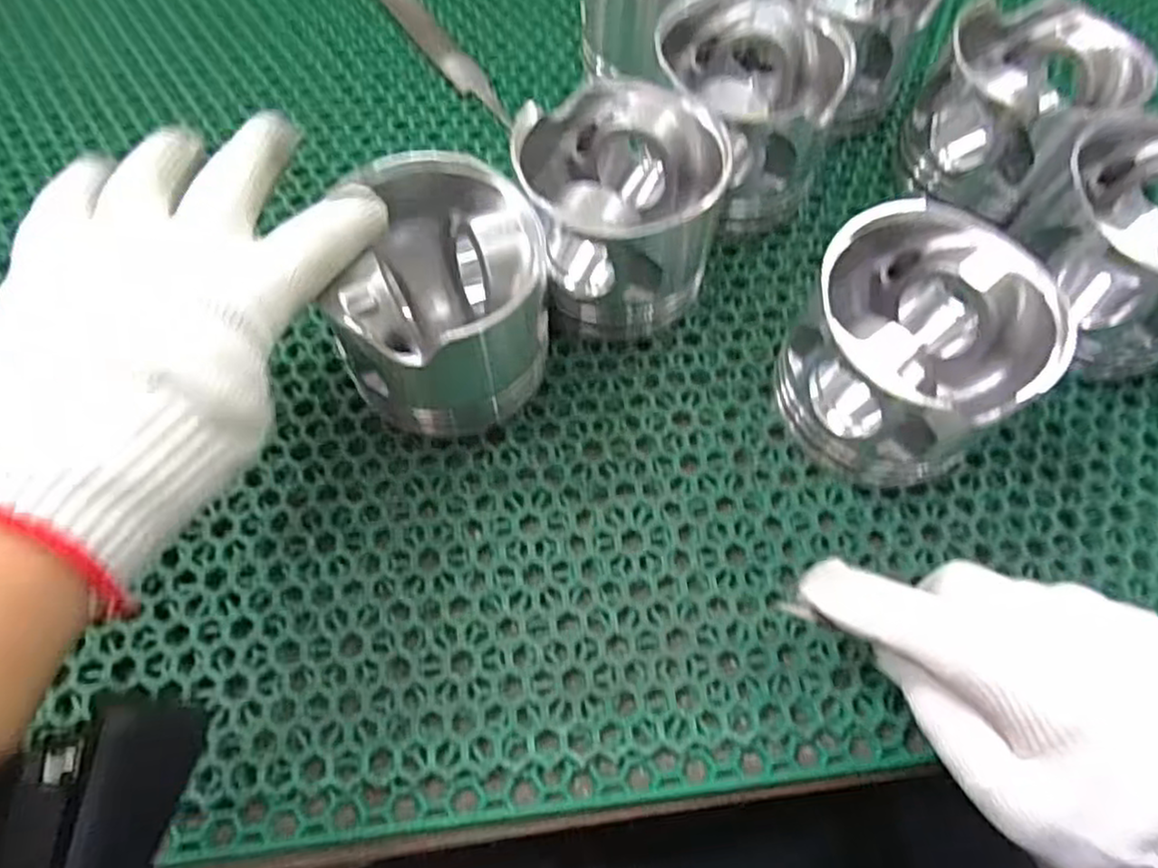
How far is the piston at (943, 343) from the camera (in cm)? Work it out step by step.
Edges: (990, 225), (855, 482)
Actual size ≈ 11.8 cm
Size in pixels = √((990 − 855)² + (482 − 225)²) = 290 px
Focal length ≈ 730 px
Depth = focal length × actual size ÷ size in pixels = 730 × 11.8 ÷ 290 = 29.7 cm
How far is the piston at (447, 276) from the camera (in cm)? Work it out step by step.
Edges: (434, 150), (434, 437)
Actual size ≈ 11.9 cm
Size in pixels = 437 − 150 = 287 px
Depth = focal length × actual size ÷ size in pixels = 730 × 11.9 ÷ 287 = 30.3 cm
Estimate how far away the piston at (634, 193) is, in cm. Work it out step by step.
Edges: (625, 78), (623, 341)
Actual size ≈ 11.8 cm
Size in pixels = √((625 − 623)² + (341 − 78)²) = 263 px
Depth = focal length × actual size ÷ size in pixels = 730 × 11.8 ÷ 263 = 32.8 cm
